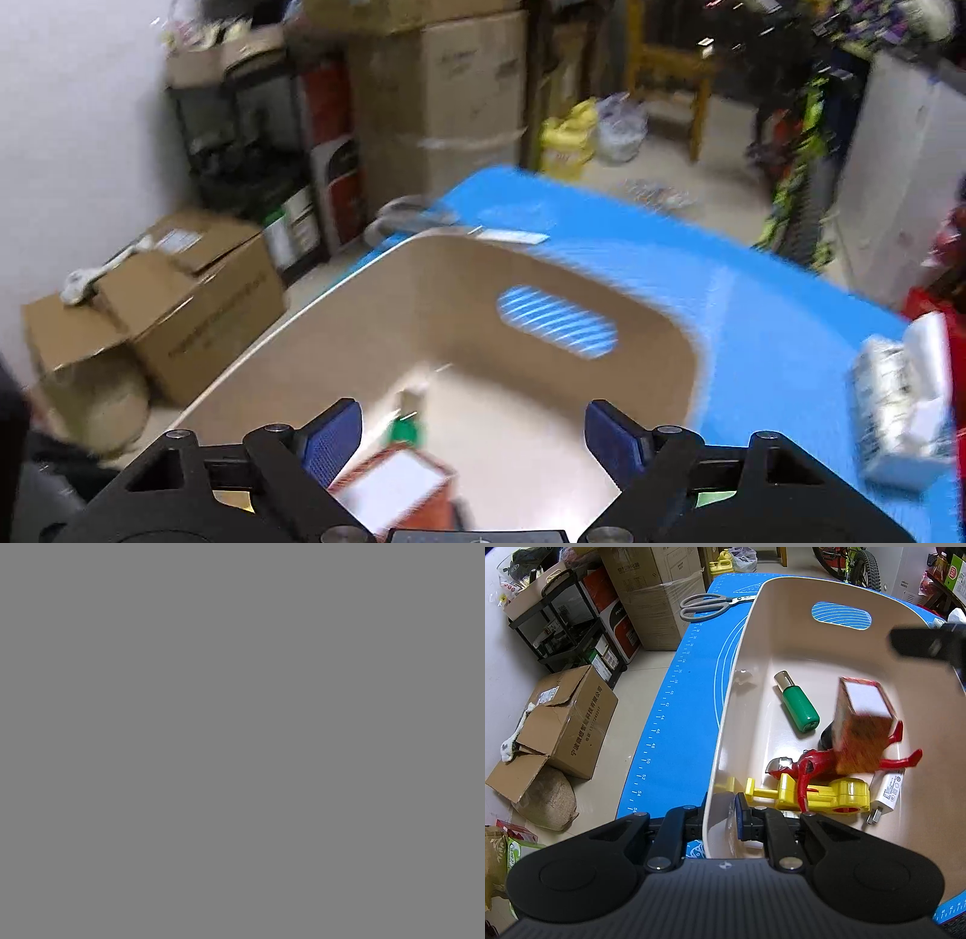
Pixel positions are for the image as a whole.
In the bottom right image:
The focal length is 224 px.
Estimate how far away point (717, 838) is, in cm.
10.9
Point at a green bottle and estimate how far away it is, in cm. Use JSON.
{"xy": [799, 705], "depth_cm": 22.5}
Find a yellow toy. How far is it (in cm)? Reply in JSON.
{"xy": [821, 795], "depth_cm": 17.1}
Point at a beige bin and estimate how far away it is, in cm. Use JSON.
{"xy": [755, 622], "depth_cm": 17.7}
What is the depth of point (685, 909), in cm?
3.9
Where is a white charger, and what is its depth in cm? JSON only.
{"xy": [886, 793], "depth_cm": 15.9}
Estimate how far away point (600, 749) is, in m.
0.81
